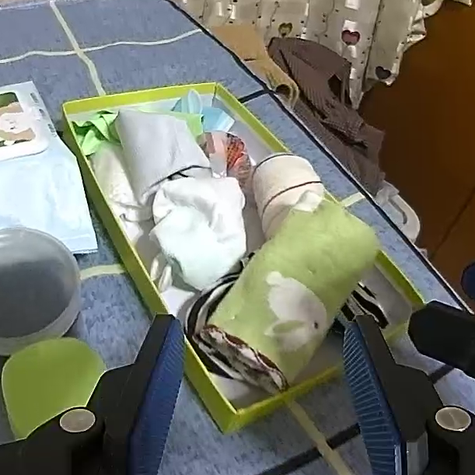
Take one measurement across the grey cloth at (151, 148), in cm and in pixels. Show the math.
Actual span ~ 4.7 cm
Edges: (125, 160), (190, 131)
Span in the image = sqrt((190 - 125)**2 + (160 - 131)**2) = 71 px
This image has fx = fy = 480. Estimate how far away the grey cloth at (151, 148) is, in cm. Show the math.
Depth = focal length * actual span / span in the image = 480 * 4.7 / 71 = 31.8 cm
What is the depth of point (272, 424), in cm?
24.7
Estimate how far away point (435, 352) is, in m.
0.142
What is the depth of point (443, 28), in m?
0.984
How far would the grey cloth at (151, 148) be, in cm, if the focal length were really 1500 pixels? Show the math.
Depth = focal length * actual span / span in the image = 1500 * 4.7 / 71 = 99.3 cm
